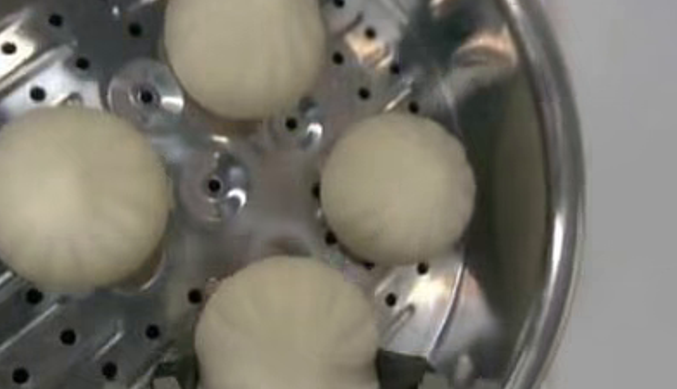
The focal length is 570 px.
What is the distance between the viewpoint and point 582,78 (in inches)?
21.99

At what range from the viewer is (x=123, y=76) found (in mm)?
255

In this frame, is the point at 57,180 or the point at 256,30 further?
the point at 256,30

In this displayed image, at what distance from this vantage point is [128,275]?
0.237 m

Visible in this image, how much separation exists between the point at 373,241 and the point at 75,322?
0.134 m

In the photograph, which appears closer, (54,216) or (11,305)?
(54,216)

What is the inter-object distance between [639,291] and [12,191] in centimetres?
53.9

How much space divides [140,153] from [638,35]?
54.0cm

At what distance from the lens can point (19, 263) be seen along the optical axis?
19.8cm

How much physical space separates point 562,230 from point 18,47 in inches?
9.96

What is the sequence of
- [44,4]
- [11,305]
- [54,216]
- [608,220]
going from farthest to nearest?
[608,220], [44,4], [11,305], [54,216]

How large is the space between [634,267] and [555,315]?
0.351m

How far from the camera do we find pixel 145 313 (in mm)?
240

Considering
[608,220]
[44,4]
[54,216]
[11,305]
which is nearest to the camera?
[54,216]

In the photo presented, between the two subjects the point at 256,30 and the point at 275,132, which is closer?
the point at 256,30

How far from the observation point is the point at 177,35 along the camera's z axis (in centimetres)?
23.2

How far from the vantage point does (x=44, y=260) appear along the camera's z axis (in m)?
0.195

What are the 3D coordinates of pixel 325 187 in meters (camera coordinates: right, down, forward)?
(-0.007, -0.003, 0.264)

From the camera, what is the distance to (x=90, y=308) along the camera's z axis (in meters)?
0.231

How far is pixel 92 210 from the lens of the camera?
19.7cm

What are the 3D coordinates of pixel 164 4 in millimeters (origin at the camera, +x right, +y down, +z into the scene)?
(-83, -91, 270)

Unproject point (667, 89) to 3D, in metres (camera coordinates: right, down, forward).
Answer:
(0.315, -0.100, 0.601)

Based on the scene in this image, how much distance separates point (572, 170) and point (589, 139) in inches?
12.36
